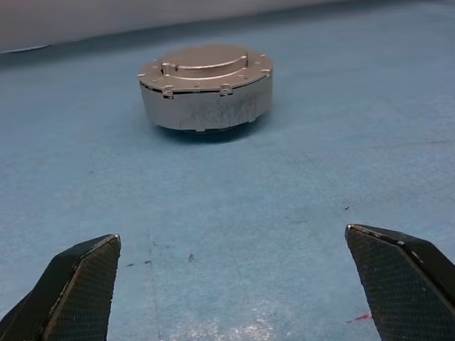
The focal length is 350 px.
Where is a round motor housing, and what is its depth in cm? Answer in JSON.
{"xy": [214, 86], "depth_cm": 24.3}
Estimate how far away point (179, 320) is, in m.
0.15
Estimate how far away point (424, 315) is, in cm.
6.8
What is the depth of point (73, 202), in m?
0.23
